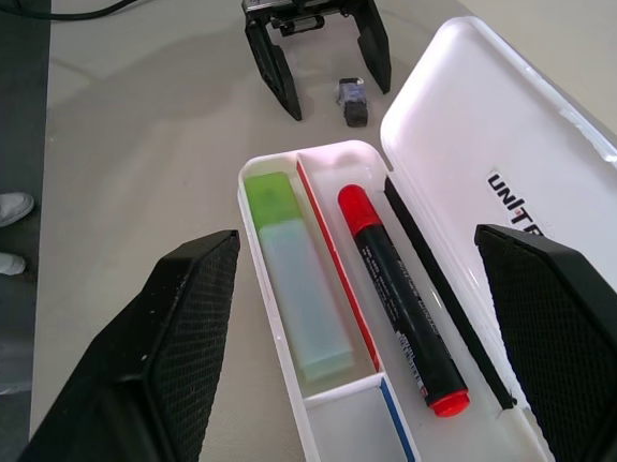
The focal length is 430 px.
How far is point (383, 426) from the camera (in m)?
0.177
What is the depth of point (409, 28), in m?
0.387
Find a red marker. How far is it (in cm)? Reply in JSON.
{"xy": [442, 386], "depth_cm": 17.4}
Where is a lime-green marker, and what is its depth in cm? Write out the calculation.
Pixel: (316, 333)
Edges: (271, 282), (320, 264)
Apparent span = sqrt((320 - 271)^2 + (282 - 264)^2) = 52 px
Real span: about 2.5 cm
Depth = focal length * real span / apparent span = 430 * 2.5 / 52 = 20.7 cm
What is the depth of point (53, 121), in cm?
28.3
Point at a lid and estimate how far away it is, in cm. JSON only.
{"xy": [485, 145], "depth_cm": 19.8}
